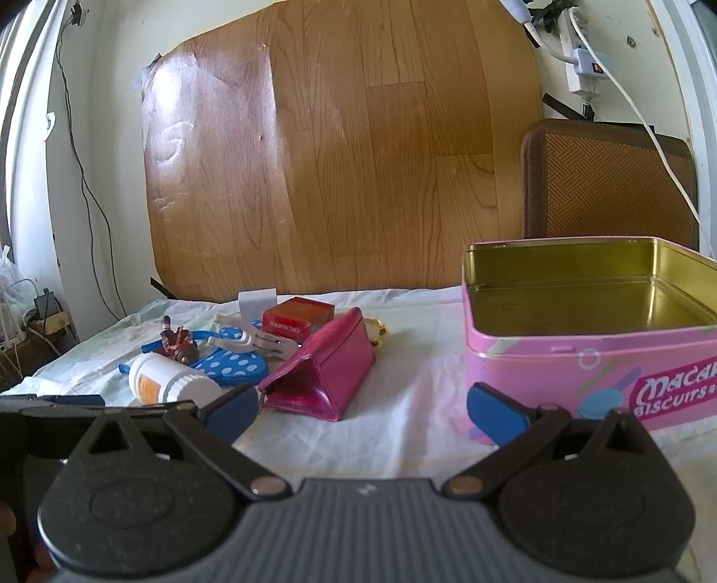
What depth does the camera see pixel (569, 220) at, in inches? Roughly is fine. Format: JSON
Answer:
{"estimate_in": 17}
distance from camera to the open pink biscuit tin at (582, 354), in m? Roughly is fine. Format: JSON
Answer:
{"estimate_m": 0.14}
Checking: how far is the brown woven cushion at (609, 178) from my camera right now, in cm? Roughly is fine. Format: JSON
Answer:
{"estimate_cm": 38}
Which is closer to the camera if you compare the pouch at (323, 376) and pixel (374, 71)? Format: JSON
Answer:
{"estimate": "pouch at (323, 376)"}
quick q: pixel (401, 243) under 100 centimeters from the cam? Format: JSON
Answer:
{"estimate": true}
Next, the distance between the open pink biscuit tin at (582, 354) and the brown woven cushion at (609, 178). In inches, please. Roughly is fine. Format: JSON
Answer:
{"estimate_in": 16}
